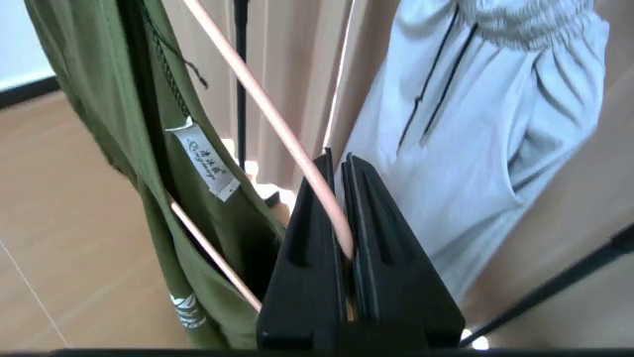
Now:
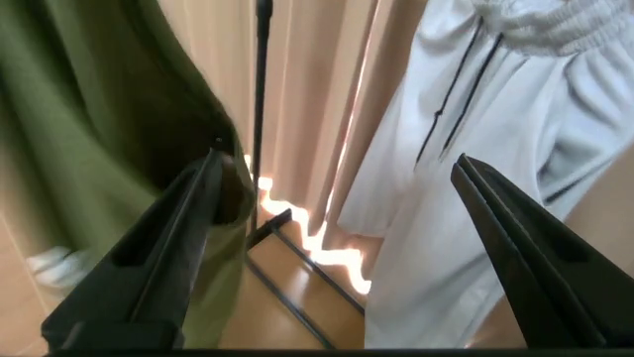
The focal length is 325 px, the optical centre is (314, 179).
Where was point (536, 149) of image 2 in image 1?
[507, 139]
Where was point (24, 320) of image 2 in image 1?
[18, 314]
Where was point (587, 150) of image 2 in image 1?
[552, 141]
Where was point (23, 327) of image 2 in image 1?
[17, 321]
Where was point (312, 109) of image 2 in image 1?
[295, 92]
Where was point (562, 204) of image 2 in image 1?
[530, 190]
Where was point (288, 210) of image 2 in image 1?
[277, 193]
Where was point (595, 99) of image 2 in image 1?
[560, 93]
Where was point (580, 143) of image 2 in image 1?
[545, 134]
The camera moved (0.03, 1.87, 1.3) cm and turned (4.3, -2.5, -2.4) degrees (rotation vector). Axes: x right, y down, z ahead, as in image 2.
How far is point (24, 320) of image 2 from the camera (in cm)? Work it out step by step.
Same point in image 1: (18, 314)
Lens distortion: small
Without the rotation = (18, 314) rotated by (-4.3, 2.5, 2.4) degrees = (28, 325)
Shift in y = 325 - 320 = 5 px, too small to triangulate
Depth ~ 88.9 cm
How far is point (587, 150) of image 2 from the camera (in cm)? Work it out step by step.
Same point in image 1: (552, 141)
Lens distortion: small
Without the rotation = (552, 141) rotated by (-4.3, 2.5, 2.4) degrees = (574, 175)
Shift in y = 175 - 150 = 25 px
Pixels from centre = 175 - 179 = -4 px
Depth = (focal length * move down - pixels from centre * move ahead) / shift = (325 * 1.87 - (-4) * 1.3) / 25 = (607.75 - (-5.2)) / 25 = 612.95 / 25 = 24.5 cm
